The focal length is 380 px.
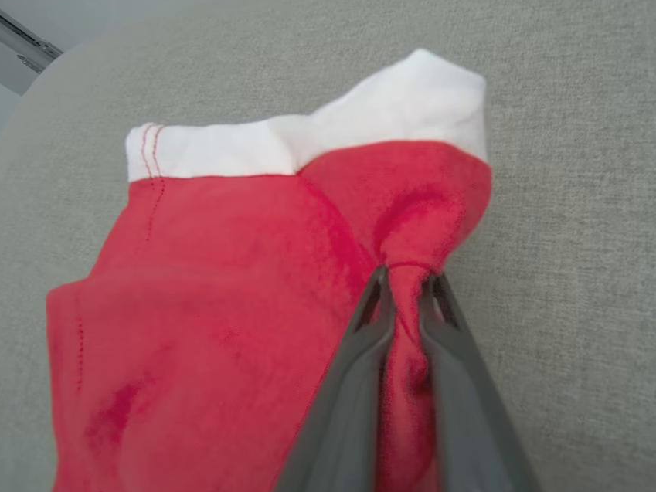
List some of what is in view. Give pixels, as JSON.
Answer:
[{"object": "white waistband", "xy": [361, 130]}, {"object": "garment", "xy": [206, 300]}]

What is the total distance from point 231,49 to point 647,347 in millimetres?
301

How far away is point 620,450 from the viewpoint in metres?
0.101

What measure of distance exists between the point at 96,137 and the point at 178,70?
0.085m

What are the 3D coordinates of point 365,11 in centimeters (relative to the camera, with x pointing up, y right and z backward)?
(14.5, 2.3, -23.3)

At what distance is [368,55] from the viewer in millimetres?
212

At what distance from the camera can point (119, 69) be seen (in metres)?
0.367

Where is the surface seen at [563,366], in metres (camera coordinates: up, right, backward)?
(-0.040, 0.077, -0.115)

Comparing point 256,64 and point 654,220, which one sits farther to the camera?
point 256,64

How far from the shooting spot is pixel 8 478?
257mm

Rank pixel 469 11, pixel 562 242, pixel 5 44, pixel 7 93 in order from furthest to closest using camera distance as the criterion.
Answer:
pixel 5 44 > pixel 7 93 > pixel 469 11 > pixel 562 242

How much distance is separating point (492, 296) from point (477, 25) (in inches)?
5.56

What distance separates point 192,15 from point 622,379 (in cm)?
40.2

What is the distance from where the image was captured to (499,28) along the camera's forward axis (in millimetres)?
176

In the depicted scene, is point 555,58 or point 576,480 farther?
point 555,58

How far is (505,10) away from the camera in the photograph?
17.9 centimetres

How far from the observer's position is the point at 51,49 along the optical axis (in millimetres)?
1024

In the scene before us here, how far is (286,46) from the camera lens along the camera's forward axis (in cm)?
25.4
